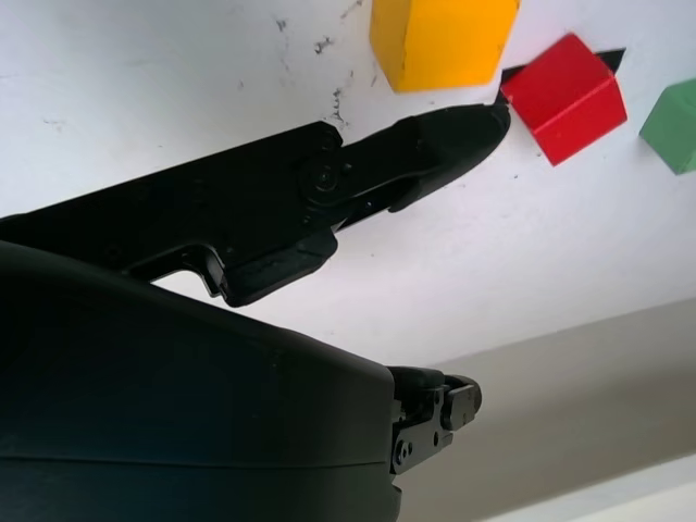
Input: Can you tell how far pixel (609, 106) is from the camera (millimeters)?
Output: 239 mm from the camera.
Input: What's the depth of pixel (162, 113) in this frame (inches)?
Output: Pixel (162, 113) sits about 9.0 in away.
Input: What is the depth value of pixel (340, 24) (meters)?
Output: 0.211 m or so.
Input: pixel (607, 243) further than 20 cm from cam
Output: Yes.
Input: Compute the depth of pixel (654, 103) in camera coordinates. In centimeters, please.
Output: Looks like 31.9 cm.
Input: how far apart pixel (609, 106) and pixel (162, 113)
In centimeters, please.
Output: 24.7 cm or so.
